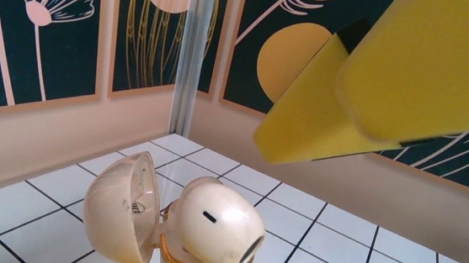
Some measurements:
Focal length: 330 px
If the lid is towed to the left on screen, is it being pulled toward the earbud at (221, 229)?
no
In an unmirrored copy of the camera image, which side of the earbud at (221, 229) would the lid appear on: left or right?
left
